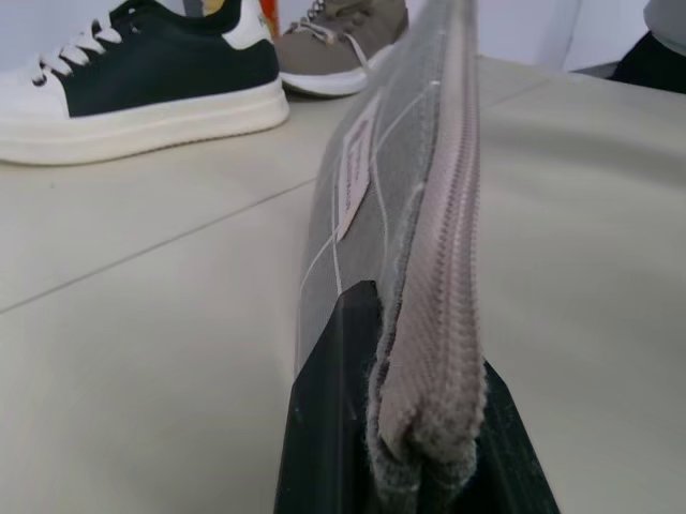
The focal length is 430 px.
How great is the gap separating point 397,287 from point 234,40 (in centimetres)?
35.4

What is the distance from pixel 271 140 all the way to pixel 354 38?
0.184 metres

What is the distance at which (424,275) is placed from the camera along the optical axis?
0.216 feet

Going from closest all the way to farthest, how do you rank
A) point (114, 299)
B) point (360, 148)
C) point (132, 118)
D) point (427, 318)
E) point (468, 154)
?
point (427, 318) → point (468, 154) → point (360, 148) → point (114, 299) → point (132, 118)

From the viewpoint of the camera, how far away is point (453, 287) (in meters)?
0.064

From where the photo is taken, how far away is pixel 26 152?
0.326 meters

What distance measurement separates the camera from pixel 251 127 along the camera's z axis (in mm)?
390

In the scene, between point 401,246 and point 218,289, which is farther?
point 218,289

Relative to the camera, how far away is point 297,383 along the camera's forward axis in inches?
2.70

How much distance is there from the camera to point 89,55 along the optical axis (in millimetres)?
323

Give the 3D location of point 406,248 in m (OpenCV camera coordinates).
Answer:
(0.011, -0.002, 0.071)

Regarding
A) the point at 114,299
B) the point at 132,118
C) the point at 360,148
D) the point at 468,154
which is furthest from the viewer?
the point at 132,118

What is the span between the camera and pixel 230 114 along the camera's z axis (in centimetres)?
37.5

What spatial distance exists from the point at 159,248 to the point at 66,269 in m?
0.050

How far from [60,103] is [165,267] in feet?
0.614

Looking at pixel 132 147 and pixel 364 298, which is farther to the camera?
pixel 132 147

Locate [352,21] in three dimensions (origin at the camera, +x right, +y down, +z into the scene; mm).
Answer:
(11, -268, 474)

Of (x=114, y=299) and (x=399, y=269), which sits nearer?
(x=399, y=269)

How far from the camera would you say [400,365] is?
6.0 cm

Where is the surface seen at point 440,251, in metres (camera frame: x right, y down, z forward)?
(0.015, -0.001, 0.067)

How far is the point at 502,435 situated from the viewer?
0.196ft

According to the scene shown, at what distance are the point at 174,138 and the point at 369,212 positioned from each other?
0.306 m

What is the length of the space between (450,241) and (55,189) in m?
0.341
